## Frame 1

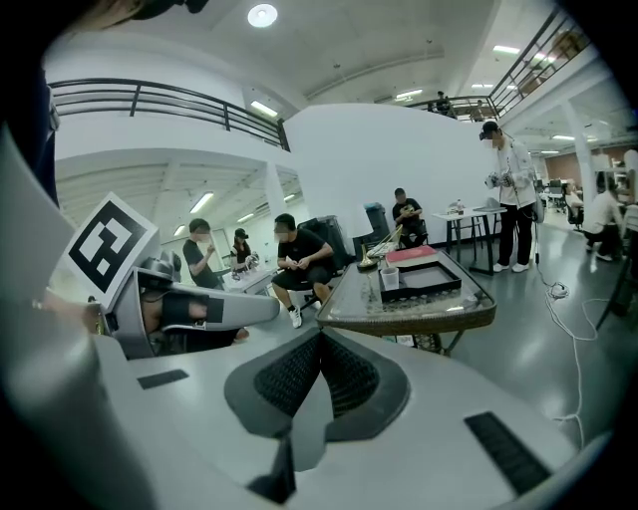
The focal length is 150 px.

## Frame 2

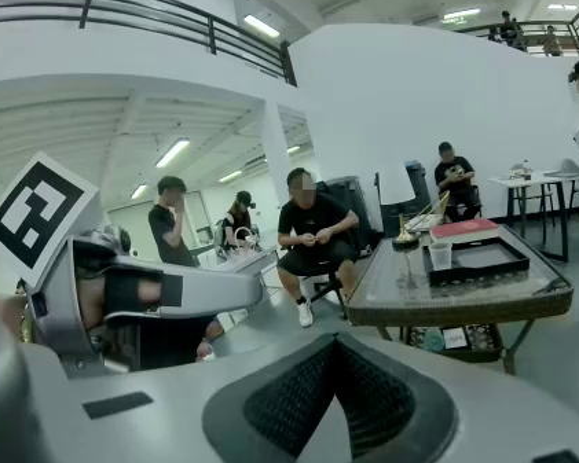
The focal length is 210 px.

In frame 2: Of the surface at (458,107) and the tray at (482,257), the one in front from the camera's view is the tray at (482,257).
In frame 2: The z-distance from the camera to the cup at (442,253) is 0.48 m.
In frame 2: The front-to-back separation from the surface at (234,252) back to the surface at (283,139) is 0.54 m.
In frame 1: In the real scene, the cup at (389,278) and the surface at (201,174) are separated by 3.40 m, point to point.
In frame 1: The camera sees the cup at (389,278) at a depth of 0.52 m.
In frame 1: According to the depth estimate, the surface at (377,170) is 2.57 m from the camera.
